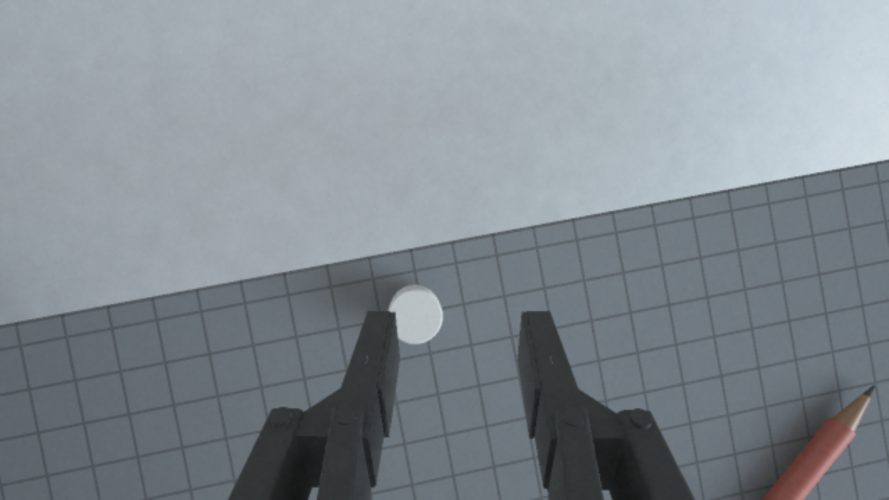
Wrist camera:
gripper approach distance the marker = 3.1 inches.
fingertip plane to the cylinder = 3.6 inches.
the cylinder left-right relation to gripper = Left.
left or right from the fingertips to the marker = Right.
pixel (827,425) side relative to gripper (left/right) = Right.
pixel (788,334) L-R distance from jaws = Right by 8.7 inches.
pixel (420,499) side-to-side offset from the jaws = Left by 0.8 inches.
